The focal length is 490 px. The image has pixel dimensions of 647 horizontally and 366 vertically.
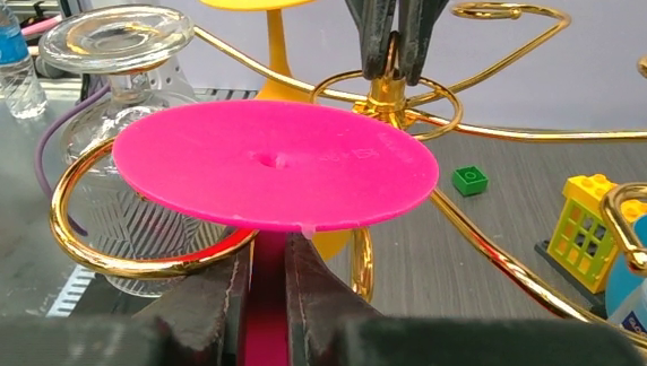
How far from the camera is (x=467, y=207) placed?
2.062 ft

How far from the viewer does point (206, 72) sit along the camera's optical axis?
33.36 inches

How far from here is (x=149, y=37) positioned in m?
0.180

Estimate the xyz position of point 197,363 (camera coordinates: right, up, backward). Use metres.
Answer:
(-0.012, -0.017, -0.045)

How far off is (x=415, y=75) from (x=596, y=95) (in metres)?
0.769

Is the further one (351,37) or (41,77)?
(41,77)

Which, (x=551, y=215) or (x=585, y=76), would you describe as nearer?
(x=551, y=215)

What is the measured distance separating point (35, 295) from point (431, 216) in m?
0.462

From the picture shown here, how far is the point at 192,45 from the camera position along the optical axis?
2.688ft

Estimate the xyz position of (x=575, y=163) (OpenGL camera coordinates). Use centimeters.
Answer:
(34.5, 2.8, -70.5)

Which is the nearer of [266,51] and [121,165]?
[121,165]

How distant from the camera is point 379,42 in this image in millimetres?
165

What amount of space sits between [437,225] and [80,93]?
2.150 feet

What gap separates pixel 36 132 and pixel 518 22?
0.768 metres

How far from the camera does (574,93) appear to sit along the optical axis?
814 millimetres

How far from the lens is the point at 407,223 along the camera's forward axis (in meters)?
0.603

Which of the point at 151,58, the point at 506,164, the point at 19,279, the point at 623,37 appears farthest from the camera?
the point at 623,37

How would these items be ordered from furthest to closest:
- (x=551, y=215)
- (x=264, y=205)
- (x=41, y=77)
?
1. (x=41, y=77)
2. (x=551, y=215)
3. (x=264, y=205)

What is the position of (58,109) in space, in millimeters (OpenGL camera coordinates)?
(-461, 129, -806)

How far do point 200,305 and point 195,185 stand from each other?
0.022 meters

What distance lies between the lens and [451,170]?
689 millimetres

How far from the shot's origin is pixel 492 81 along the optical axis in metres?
0.811
